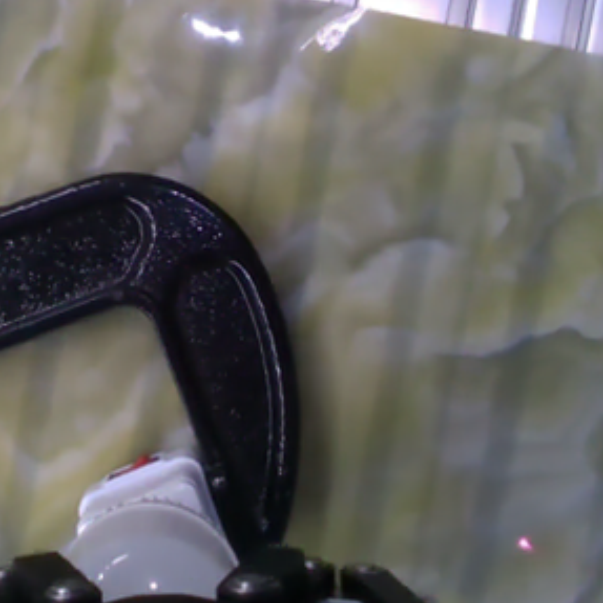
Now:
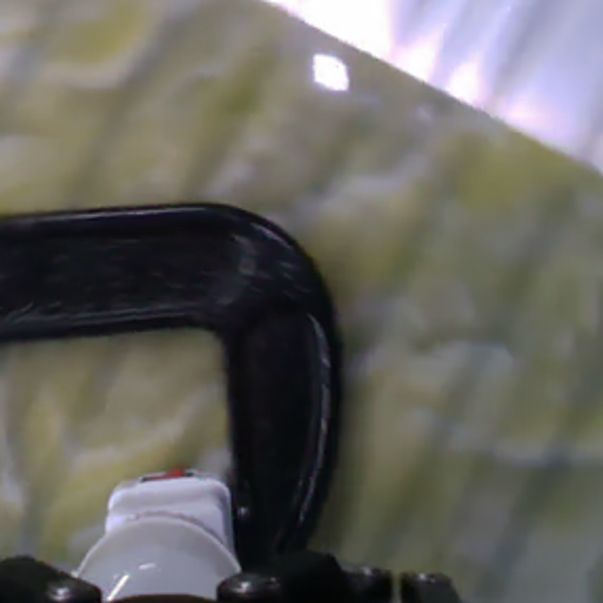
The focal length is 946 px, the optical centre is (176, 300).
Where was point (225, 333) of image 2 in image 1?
[151, 304]
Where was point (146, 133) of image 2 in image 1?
[11, 122]
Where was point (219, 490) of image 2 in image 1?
[189, 467]
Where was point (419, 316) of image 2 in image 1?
[342, 232]
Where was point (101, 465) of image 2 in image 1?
[65, 474]
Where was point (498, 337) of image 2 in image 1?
[429, 230]
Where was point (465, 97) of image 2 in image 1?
out of view
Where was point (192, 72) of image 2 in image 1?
[41, 47]
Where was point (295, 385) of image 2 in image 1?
[233, 338]
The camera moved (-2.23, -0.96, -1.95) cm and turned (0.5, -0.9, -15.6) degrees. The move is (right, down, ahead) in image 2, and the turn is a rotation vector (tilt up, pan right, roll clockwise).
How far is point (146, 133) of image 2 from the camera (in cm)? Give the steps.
Match in image 1: (11, 122)
Lens distortion: small
With the camera's turn undone = (11, 122) rotated by (-0.5, 0.9, 15.6) degrees = (79, 95)
Disparity in x = 79 − 146 = -67 px
Pixels from centre = 79 − 176 = -97 px
Depth = (focal length × move right − pixels from centre × move ahead) / disparity = (946 × (-2.23) − (-97) × (-1.95)) / (-67) = (-2109.58 − 189.15) / (-67) = -2298.73 / (-67) = 34.3 cm
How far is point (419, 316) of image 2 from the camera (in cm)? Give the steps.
Match in image 1: (342, 232)
Lens distortion: small
With the camera's turn undone = (342, 232) rotated by (-0.5, 0.9, 15.6) degrees = (368, 289)
Disparity in x = 368 − 419 = -51 px
Pixels from centre = 368 − 176 = 192 px
Depth = (focal length × move right − pixels from centre × move ahead) / disparity = (946 × (-2.23) − 192 × (-1.95)) / (-51) = (-2109.58 − (-374.4)) / (-51) = -1735.18 / (-51) = 34.0 cm
